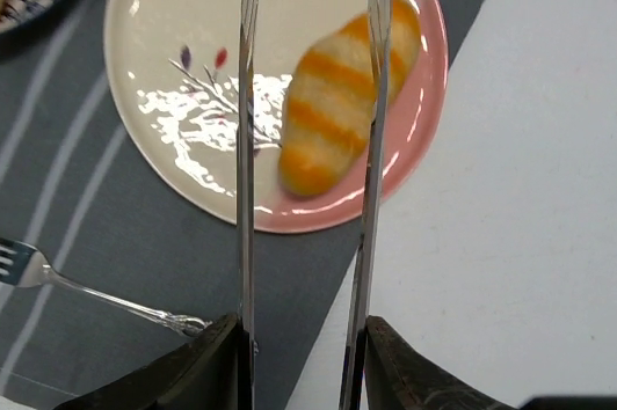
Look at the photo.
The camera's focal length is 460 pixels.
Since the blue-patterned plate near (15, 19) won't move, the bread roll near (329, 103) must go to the left in the image to meet it.
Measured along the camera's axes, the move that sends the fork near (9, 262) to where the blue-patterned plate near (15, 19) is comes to 2.2 cm right, 13.0 cm up and 2.8 cm back.
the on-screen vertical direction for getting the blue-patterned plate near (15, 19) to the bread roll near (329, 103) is down
